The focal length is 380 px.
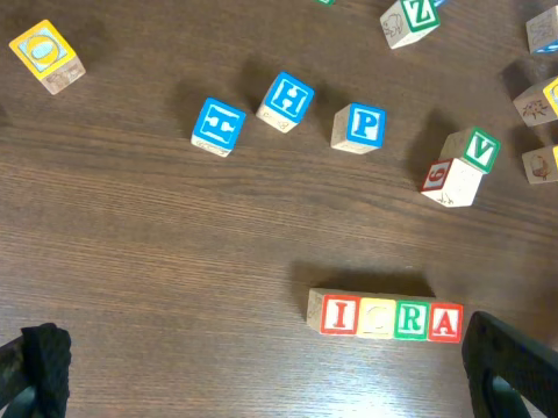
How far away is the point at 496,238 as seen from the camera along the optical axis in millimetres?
363

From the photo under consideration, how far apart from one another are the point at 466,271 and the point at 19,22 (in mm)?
417

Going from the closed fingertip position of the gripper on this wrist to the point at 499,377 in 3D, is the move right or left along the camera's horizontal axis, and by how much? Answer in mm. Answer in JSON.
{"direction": "right", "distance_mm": 51}

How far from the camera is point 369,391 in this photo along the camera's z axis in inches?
12.72

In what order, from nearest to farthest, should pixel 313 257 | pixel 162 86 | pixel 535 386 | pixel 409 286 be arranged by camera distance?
pixel 535 386 < pixel 162 86 < pixel 313 257 < pixel 409 286

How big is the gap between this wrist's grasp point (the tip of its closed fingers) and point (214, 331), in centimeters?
20.9

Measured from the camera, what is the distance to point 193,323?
286mm

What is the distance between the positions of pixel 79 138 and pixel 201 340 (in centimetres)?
17.7

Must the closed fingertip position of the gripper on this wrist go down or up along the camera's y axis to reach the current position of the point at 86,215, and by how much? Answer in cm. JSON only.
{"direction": "up", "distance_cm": 2.9}

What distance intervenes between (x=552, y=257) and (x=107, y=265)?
40.6cm

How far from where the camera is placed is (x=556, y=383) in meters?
0.066

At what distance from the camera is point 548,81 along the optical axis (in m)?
0.357

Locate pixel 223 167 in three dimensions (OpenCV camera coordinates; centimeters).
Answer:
(-4.4, -3.3, 29.7)

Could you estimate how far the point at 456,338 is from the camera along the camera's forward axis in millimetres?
312

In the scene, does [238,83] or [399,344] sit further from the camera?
[399,344]

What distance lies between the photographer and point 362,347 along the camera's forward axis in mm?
323

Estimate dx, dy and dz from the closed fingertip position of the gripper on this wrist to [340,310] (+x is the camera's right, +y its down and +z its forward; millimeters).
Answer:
(52, 42, 191)

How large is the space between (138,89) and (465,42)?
300 millimetres

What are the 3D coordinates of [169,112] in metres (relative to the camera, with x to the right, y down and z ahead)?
(-0.085, -0.075, 0.287)

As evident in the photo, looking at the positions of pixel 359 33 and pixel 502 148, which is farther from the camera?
pixel 502 148

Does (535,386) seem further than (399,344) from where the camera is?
No

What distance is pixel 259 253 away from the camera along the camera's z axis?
0.990 ft

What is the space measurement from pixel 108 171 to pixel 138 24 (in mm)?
116

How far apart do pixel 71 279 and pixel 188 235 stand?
90mm

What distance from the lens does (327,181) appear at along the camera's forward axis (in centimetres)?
32.0

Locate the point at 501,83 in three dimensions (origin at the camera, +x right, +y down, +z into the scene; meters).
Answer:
(0.212, -0.121, 0.372)

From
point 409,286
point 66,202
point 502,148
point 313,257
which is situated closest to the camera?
point 66,202
